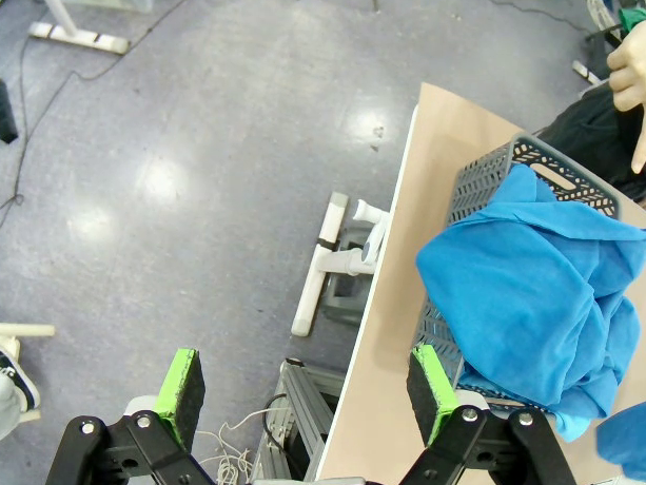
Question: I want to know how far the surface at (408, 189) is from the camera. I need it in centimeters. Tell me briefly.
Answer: It's roughly 46.7 cm from the lens.

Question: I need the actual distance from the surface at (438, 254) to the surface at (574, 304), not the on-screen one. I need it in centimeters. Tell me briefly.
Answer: ~13.9 cm

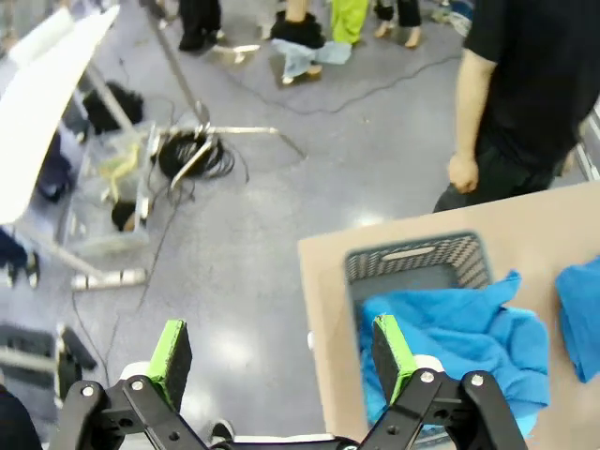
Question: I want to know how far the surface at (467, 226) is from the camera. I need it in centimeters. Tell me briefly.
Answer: It's roughly 61.5 cm from the lens.

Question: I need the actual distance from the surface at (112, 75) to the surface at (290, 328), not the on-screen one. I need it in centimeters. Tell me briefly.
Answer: ~256.9 cm

